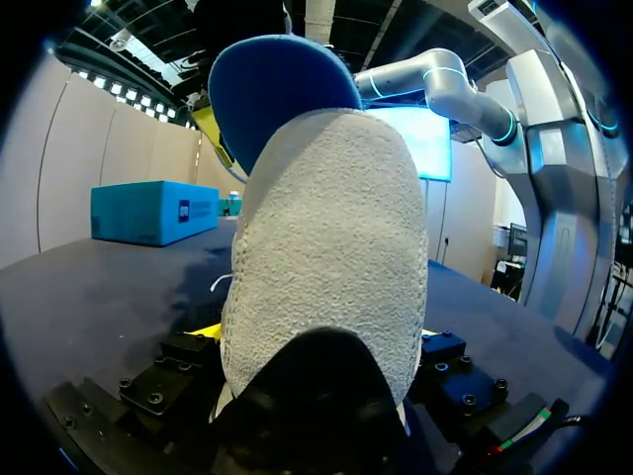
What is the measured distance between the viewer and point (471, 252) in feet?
6.93

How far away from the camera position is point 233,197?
191.4cm

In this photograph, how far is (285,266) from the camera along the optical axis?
0.07 m

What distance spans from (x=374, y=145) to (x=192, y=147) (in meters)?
3.17

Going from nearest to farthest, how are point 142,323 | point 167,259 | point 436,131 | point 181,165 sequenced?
1. point 142,323
2. point 167,259
3. point 436,131
4. point 181,165

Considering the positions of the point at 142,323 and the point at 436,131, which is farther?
the point at 436,131

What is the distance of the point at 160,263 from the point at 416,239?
0.35 m

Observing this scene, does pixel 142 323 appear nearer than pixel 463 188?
Yes

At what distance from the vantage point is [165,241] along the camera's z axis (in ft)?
1.22

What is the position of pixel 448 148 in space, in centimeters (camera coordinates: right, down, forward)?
(104.6, -73.1, 127.3)

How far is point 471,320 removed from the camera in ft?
0.59

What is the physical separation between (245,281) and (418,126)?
6.048ft

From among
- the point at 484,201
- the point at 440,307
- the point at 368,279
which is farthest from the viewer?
the point at 484,201

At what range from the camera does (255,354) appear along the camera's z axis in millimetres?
63

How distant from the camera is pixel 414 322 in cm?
6.6

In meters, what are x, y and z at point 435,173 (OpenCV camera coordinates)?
(0.937, -0.533, 1.366)

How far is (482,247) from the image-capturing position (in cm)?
208.3

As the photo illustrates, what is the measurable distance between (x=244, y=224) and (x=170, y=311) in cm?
15.2

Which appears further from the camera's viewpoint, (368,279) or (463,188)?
(463,188)

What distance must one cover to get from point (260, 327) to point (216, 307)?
14.7cm

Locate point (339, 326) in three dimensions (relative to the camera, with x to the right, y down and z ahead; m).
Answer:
(0.008, 0.026, 0.062)

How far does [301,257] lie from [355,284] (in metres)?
0.02

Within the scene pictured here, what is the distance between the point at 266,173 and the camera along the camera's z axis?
0.08 m
